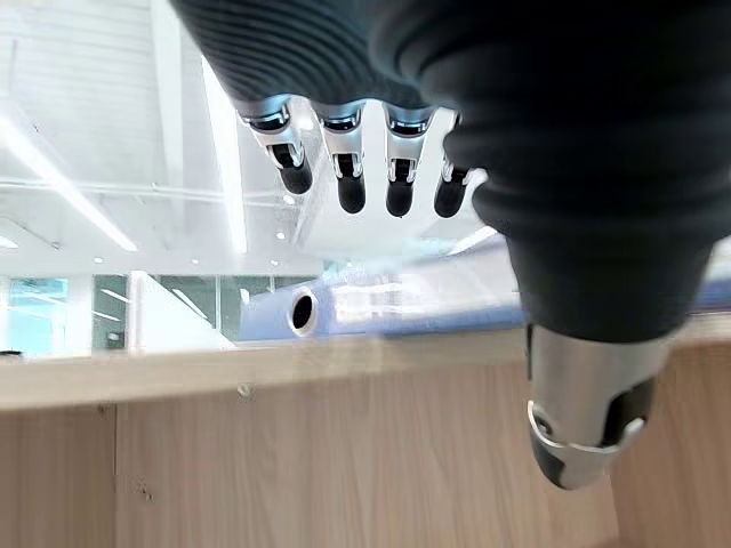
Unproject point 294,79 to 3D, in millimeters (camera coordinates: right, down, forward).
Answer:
(-18, -50, 83)

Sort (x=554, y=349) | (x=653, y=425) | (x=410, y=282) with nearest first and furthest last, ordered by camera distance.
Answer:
1. (x=554, y=349)
2. (x=410, y=282)
3. (x=653, y=425)

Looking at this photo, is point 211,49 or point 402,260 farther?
point 402,260

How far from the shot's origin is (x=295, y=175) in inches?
6.47

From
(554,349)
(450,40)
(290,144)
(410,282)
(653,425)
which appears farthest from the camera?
(653,425)

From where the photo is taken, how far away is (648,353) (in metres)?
0.06

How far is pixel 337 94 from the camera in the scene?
88mm

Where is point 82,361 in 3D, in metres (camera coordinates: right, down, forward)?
(-0.112, 0.026, 0.139)

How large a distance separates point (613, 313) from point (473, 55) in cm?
4.6

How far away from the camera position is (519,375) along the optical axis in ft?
1.83

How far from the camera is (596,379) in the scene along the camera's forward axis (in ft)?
0.23

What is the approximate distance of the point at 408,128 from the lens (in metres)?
0.15

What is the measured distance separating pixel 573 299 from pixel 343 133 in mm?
124

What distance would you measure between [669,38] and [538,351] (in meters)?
0.05

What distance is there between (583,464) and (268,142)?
0.14m

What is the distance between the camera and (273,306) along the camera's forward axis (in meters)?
0.25

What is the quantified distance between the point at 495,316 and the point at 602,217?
105 millimetres

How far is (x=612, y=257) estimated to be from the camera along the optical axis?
5.4 centimetres

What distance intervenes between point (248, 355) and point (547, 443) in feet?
0.41

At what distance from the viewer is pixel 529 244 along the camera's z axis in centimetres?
6.1

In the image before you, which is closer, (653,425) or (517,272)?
(517,272)

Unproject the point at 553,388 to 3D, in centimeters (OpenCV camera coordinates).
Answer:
(3.8, 2.0, 7.6)

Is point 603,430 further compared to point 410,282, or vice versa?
point 410,282
